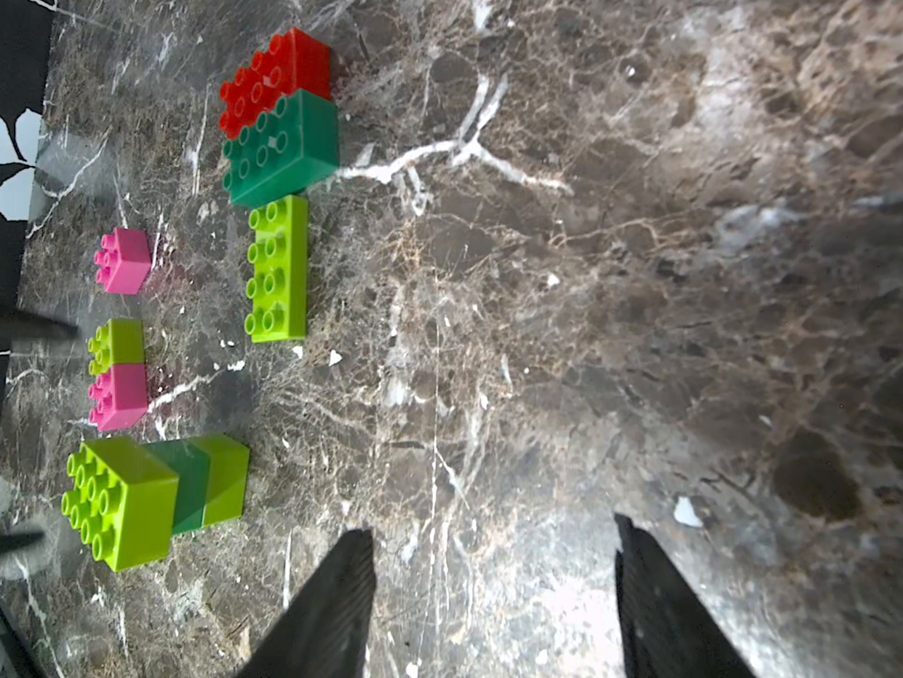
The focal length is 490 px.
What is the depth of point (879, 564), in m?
0.100
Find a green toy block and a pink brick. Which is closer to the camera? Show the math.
Green toy block: at (284, 154), depth ≈ 21.9 cm
Pink brick: at (124, 257), depth ≈ 33.9 cm
Compare the depths: 21.9 < 33.9
Closer to the camera: green toy block
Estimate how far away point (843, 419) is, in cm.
10.6
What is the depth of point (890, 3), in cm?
10.9
